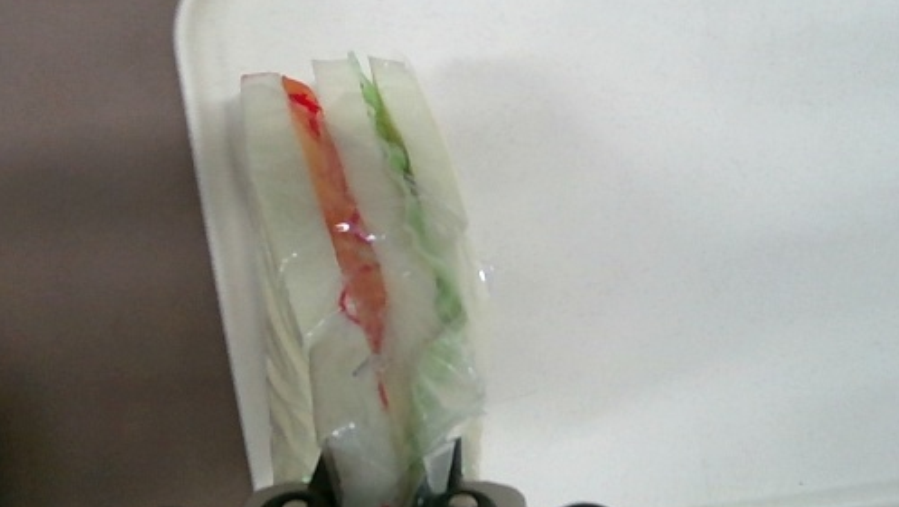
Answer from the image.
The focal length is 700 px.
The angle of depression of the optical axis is 71°.
